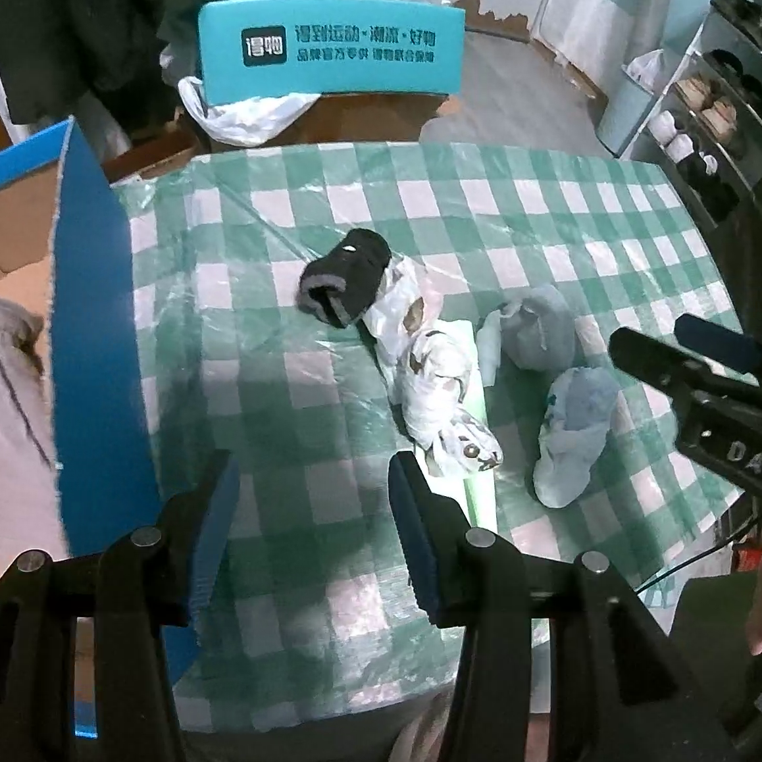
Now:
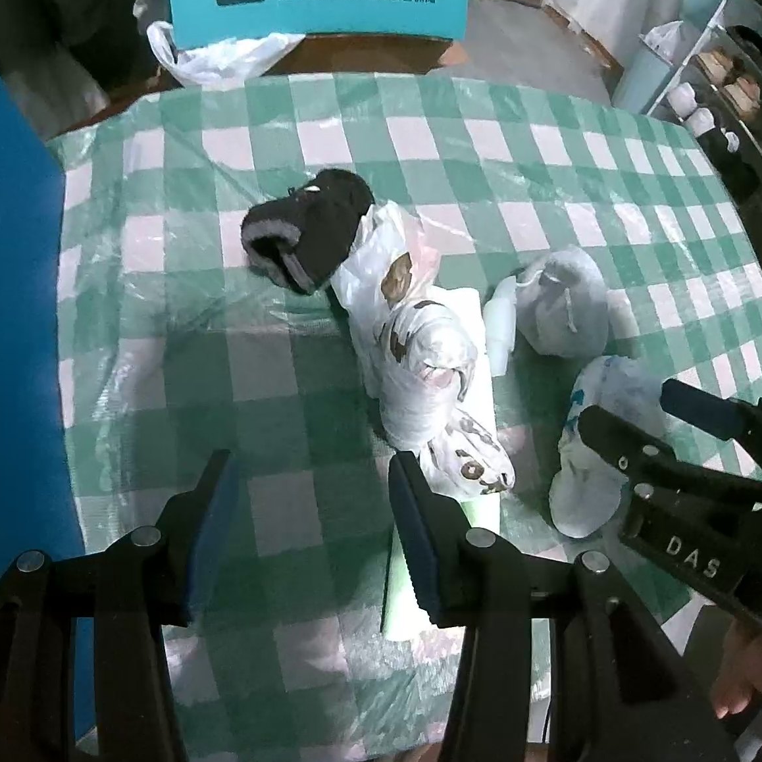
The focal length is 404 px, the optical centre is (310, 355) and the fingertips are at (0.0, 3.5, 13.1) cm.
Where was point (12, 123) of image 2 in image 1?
[94, 176]
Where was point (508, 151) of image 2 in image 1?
[496, 205]
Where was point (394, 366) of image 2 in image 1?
[413, 377]
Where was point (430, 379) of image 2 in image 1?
[439, 385]
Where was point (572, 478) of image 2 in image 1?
[551, 462]
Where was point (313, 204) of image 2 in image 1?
[354, 262]
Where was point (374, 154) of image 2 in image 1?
[389, 214]
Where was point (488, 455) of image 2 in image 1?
[483, 439]
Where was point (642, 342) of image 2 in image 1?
[609, 357]
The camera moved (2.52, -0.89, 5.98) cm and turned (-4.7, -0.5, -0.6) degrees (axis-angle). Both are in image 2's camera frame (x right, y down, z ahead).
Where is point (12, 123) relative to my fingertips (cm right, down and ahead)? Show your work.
Same point in image 1: (94, 176)
Lens distortion: too large to triangulate
Depth by eye ≈ 14.2 cm
Right of the camera ≈ -15.7 cm
Down from the camera ≈ -12.2 cm
Offset = (right, down, depth) - fingertips = (-15.7, -12.2, 14.2) - (0.0, 3.5, 13.1) = (-15.7, -15.7, 1.1) cm
Would the fingertips close on that exact spot? no
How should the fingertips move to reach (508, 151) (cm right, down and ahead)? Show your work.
Same point in image 1: (496, 205)
Lens distortion: too large to triangulate
Depth by eye ≈ 23.2 cm
Right of the camera ≈ 13.9 cm
Down from the camera ≈ -14.3 cm
Offset = (right, down, depth) - fingertips = (13.9, -14.3, 23.2) - (0.0, 3.5, 13.1) = (13.9, -17.8, 10.1) cm
Would the fingertips close on that exact spot? no
